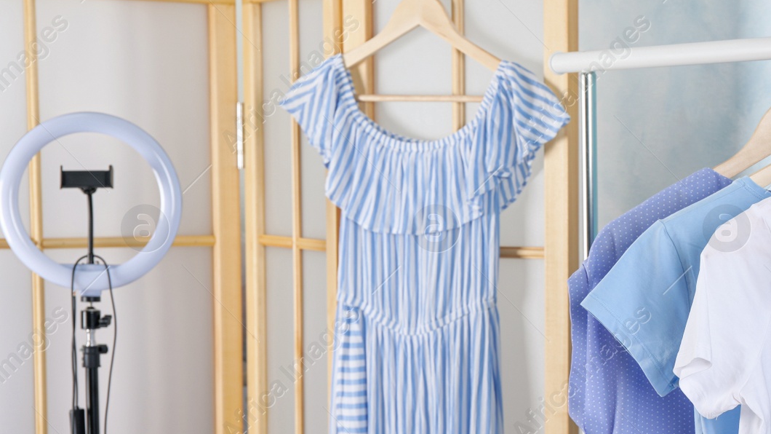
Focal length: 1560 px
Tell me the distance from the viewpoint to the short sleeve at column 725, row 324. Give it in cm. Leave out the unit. 145.7
